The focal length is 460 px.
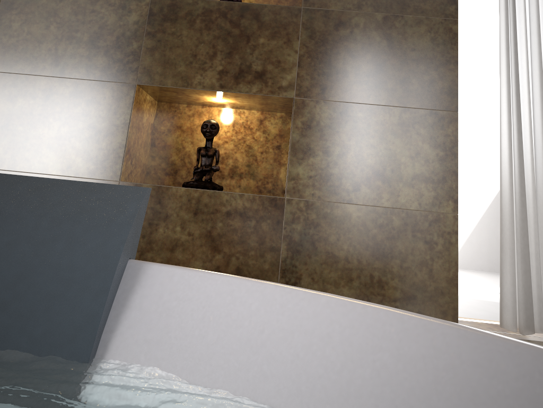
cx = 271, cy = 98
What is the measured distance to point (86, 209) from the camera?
801 mm

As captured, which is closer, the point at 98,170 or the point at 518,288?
the point at 518,288

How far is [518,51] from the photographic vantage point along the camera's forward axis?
1666 mm

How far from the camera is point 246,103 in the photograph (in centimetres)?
184

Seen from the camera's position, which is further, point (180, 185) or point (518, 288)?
point (180, 185)

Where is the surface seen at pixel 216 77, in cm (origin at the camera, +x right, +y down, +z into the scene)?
(-20, -8, 170)

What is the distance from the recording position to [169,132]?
1.94 metres

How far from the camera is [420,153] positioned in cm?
161

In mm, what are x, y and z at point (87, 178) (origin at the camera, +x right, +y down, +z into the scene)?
(-650, 282, 1621)

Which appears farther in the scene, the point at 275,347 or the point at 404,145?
the point at 404,145

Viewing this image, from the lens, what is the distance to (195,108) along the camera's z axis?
1964 mm

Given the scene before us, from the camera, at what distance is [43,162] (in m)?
1.64

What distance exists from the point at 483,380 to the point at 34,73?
1.72 meters

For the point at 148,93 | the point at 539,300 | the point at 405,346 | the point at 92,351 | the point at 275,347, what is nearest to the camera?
the point at 405,346

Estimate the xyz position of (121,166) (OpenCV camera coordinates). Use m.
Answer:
(-0.53, 0.24, 1.63)

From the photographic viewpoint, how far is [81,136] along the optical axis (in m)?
1.66

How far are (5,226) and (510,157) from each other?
1.47 m

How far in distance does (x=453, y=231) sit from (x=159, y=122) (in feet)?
3.98

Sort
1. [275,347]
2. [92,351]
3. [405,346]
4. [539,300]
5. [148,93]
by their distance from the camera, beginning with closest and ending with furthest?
[405,346] → [275,347] → [92,351] → [539,300] → [148,93]

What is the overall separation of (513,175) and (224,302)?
1.26 meters

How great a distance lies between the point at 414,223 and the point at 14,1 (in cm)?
171

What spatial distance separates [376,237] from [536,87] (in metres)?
0.76

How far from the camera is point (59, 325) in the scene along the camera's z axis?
67 cm
